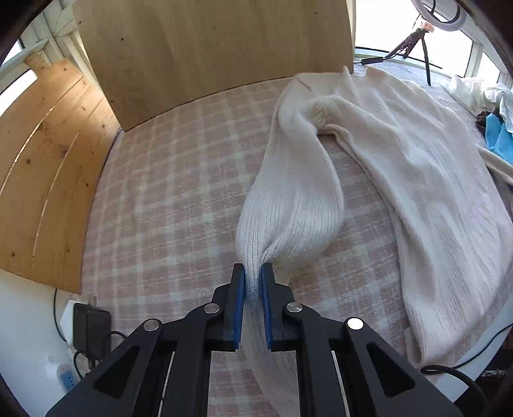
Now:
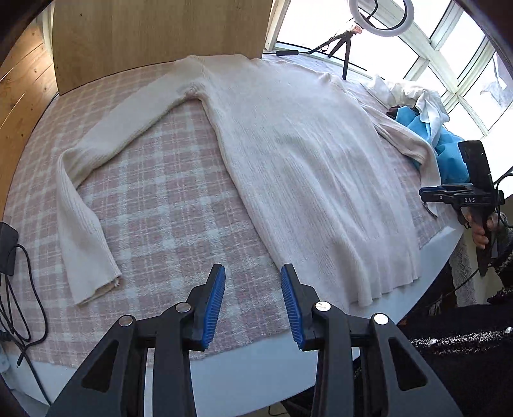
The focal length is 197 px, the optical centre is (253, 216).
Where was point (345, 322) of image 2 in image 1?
on the gripper
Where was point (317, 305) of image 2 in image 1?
on the gripper
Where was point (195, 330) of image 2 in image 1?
on the gripper
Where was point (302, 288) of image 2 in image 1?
on the gripper
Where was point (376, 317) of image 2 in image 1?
on the gripper
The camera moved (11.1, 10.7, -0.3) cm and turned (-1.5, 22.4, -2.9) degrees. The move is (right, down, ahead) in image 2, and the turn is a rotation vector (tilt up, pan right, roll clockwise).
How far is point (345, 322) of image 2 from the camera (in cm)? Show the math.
In image 1: it moves with the camera, so can't triangulate
Depth by eye ≈ 6.4 cm
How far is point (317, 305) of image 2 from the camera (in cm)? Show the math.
In image 1: it moves with the camera, so can't triangulate
Depth by eye ≈ 7.5 cm
